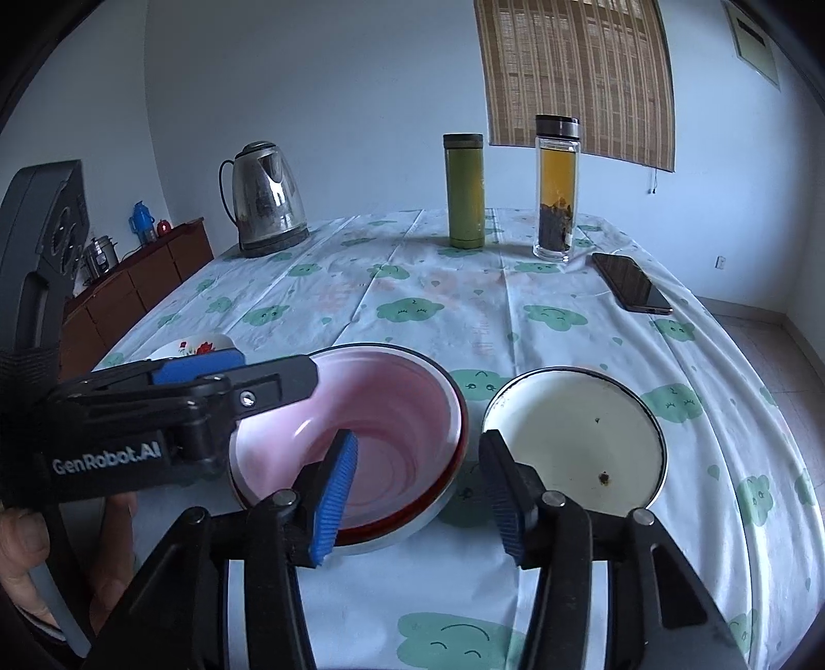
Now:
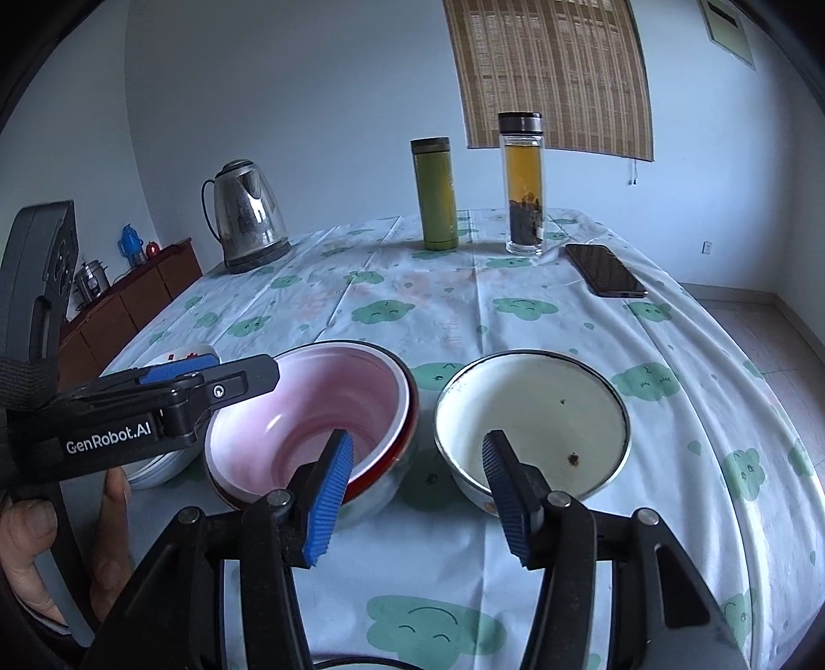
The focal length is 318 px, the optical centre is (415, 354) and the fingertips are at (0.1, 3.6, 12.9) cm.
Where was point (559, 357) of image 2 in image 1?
[599, 376]
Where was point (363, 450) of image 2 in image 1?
[396, 461]
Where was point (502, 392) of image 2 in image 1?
[541, 408]
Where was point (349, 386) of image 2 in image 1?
[386, 393]
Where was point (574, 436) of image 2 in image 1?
[608, 456]
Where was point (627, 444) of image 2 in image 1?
[664, 470]
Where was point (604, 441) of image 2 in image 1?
[640, 464]
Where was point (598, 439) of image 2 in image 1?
[633, 462]
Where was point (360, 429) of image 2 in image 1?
[394, 438]
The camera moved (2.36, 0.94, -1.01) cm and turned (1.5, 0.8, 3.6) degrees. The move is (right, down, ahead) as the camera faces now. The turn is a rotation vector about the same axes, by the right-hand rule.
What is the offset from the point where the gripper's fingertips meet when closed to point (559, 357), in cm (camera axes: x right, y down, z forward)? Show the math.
In image 1: (599, 376)
Lens distortion: too large to triangulate
Estimated depth ≈ 18.5 cm
Right of the camera ≈ 9.1 cm
Down from the camera ≈ 0.2 cm
From the fingertips = (right, down, depth) - fingertips = (9.1, 0.2, 18.5) - (0.1, 3.6, 12.9) = (9.0, -3.4, 5.6) cm
Would the fingertips close on that exact spot? no
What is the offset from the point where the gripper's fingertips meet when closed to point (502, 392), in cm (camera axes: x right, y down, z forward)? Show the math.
In image 1: (541, 408)
Lens distortion: too large to triangulate
Estimated depth ≈ 20.2 cm
Right of the camera ≈ 5.7 cm
Down from the camera ≈ 2.5 cm
From the fingertips = (right, down, depth) - fingertips = (5.7, 2.5, 20.2) - (0.1, 3.6, 12.9) = (5.6, -1.1, 7.3) cm
Would the fingertips close on that exact spot? no
